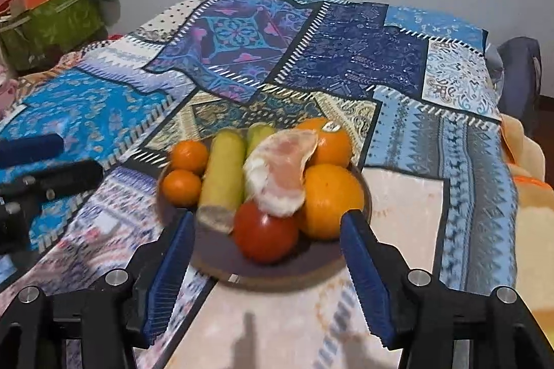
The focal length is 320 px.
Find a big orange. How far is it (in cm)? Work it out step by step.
Pixel: (335, 192)
Edges: (324, 239), (339, 166)
Size in the image = √((339 - 324)² + (239 - 166)²) = 75 px
True size ≈ 5.9 cm
Distance = focal length × true size / size in the image = 320 × 5.9 / 75 = 25.2 cm
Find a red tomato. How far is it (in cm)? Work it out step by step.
Pixel: (264, 238)
Edges: (233, 223), (294, 246)
Size in the image = √((294 - 233)² + (246 - 223)²) = 65 px
True size ≈ 4.6 cm
Distance = focal length × true size / size in the image = 320 × 4.6 / 65 = 22.6 cm
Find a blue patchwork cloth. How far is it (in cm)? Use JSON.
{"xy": [236, 36], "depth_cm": 49.6}
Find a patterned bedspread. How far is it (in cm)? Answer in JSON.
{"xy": [402, 78], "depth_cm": 40.3}
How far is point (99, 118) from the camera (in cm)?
36.7
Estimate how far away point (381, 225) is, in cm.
25.6
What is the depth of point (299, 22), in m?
0.527
